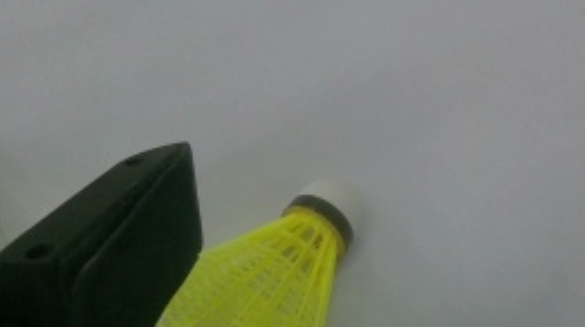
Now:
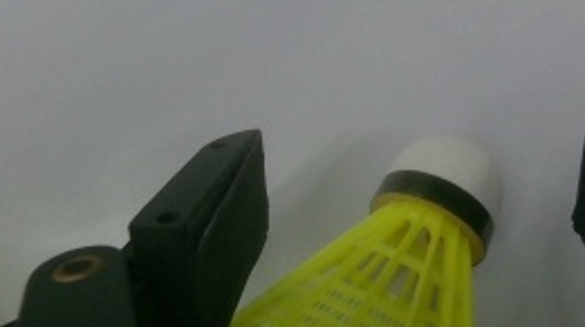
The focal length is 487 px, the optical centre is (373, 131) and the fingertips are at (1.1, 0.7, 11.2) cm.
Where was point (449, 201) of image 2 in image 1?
[330, 216]
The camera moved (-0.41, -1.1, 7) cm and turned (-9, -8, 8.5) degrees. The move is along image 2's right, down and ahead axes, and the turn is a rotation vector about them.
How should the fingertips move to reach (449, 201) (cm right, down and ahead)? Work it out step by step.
Match in image 1: (330, 216)
Lens distortion: small
Corrected for the turn = (330, 216) rotated by (9, 8, -8.5) degrees = (405, 139)
Disparity in y = 139 - 201 = -62 px
Pixels from centre = 139 - 131 = 8 px
Depth = (focal length × move down - pixels from centre × move ahead) / disparity = (487 × (-1.1) - 8 × 7) / (-62) = (-535.7 - 56) / (-62) = -591.7 / (-62) = 9.5 cm
Right of the camera = (x - centre x) × depth / focal length = (449 - 373) × 9.5 / 487 = 1.5 cm
Down from the camera = (y - centre y) × depth / focal length = (201 - 131) × 9.5 / 487 = 1.4 cm
From the fingertips = (right, down, depth) - fingertips = (1.5, 1.4, 9.5) - (1.1, 0.7, 11.2) = (0.4, 0.7, -1.7) cm
Between the fingers? yes
